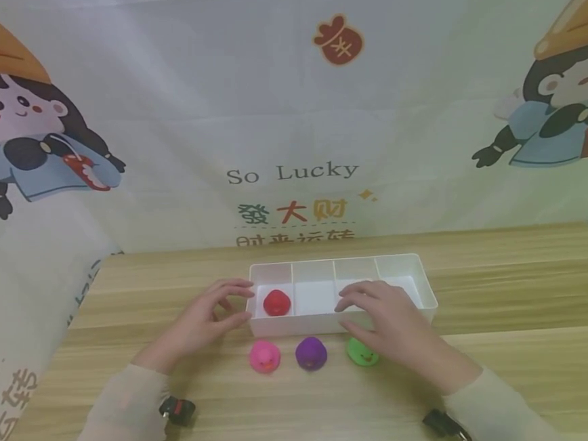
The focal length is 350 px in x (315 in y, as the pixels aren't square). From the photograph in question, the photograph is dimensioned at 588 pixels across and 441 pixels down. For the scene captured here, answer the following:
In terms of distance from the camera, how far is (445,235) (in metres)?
0.708

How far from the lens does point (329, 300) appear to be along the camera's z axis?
22.50 inches

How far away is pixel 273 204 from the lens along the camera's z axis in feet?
2.074

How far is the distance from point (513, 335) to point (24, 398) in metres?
0.739

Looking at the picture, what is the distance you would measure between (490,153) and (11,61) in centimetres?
70.7

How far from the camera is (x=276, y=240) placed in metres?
0.735

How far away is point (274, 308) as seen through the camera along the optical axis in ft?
1.901

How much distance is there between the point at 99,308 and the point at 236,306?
0.294 metres

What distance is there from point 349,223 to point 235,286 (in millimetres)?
265

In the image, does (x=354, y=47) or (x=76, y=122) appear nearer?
(x=354, y=47)

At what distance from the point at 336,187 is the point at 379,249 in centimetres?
17.6

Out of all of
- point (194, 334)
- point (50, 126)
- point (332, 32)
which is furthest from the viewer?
point (50, 126)

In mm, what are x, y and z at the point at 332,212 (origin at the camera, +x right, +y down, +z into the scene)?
(71, -17, 657)

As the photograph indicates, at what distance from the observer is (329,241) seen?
0.746 metres

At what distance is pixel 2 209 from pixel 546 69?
32.34 inches

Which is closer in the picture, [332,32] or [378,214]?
[332,32]

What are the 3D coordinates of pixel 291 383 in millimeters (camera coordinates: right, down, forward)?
(-3, 266, 518)

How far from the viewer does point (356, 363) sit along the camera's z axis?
0.521 m

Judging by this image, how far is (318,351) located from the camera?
51.7 centimetres

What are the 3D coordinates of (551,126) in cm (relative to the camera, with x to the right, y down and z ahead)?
(39.0, -15.9, 53.2)

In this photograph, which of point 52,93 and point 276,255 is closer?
point 52,93

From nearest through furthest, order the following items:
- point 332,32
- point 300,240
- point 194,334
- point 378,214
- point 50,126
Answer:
point 332,32 < point 194,334 < point 50,126 < point 378,214 < point 300,240

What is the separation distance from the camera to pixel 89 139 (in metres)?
0.538
